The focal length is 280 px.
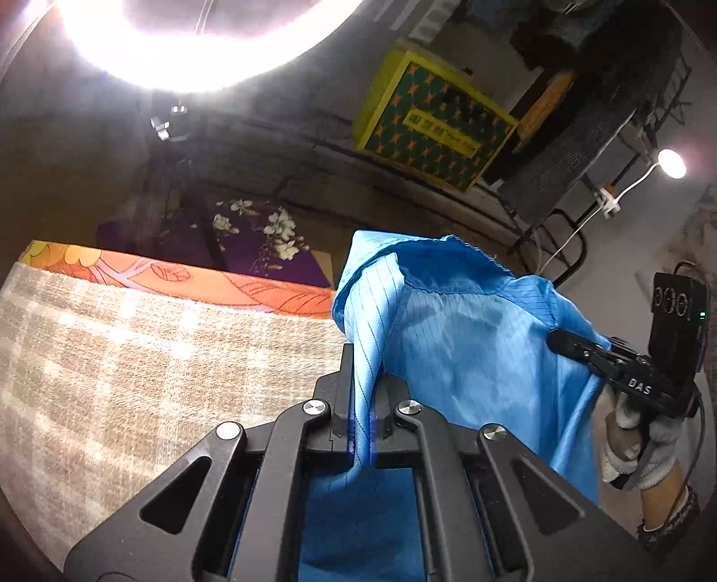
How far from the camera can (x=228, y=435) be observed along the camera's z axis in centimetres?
6.2

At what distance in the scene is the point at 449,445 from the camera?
0.061 metres

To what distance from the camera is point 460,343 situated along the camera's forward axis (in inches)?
5.76

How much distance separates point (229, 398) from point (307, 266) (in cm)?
26.9

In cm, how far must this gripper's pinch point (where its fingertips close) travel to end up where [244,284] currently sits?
9.4

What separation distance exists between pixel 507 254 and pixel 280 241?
108.0 centimetres

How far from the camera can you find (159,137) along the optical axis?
0.155 meters

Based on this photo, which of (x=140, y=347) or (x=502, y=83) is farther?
(x=502, y=83)

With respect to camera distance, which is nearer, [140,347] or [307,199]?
[140,347]

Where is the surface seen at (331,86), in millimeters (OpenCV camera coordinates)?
(-67, -499, 562)

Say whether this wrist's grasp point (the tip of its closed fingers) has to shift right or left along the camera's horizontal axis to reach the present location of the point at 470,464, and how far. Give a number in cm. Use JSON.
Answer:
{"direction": "right", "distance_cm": 3.2}

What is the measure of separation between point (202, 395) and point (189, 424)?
18 millimetres

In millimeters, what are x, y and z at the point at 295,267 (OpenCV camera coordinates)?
(-85, -24, 370)

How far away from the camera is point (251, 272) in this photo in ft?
1.087

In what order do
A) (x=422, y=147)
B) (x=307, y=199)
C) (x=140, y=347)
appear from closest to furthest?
(x=140, y=347) < (x=422, y=147) < (x=307, y=199)

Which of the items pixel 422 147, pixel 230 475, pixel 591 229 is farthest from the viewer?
pixel 591 229

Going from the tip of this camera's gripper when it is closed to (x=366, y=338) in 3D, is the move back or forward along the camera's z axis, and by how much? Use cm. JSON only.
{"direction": "back", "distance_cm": 3.0}

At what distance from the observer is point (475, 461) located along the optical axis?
0.199 ft

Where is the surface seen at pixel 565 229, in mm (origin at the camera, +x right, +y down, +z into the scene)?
(917, -245, 953)

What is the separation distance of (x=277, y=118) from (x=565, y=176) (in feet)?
2.222

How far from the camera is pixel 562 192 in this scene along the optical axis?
0.493 meters

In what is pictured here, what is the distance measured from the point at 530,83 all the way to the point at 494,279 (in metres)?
0.834

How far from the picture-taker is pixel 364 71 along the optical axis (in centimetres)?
53.6

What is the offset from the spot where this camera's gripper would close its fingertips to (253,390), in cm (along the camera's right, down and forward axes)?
(-5.5, 2.1, 0.2)

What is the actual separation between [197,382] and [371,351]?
0.316ft

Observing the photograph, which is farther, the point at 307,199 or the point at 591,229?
the point at 591,229

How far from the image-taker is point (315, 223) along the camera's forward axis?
682mm
